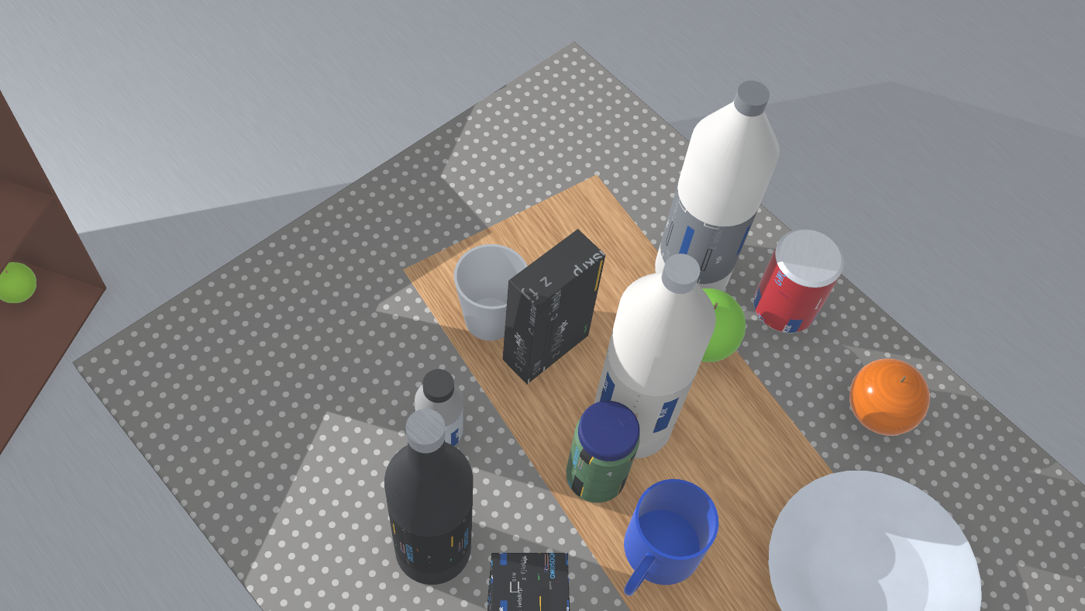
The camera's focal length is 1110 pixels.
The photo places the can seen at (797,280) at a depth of 117.3 cm.
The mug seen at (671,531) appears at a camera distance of 113.5 cm.
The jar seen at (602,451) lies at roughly 104.2 cm from the camera.
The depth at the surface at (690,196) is 113.1 cm.
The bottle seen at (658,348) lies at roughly 97.1 cm from the camera.
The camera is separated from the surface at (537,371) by 120.3 cm.
